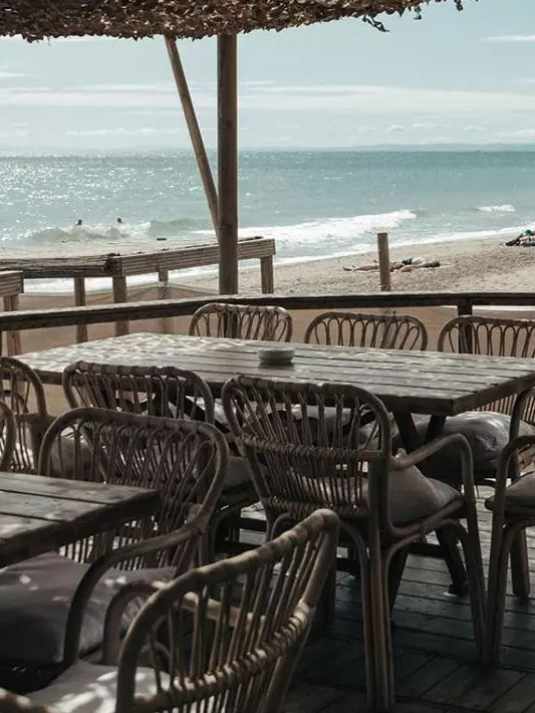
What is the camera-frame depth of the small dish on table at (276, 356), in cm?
421.9
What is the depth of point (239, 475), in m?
3.844
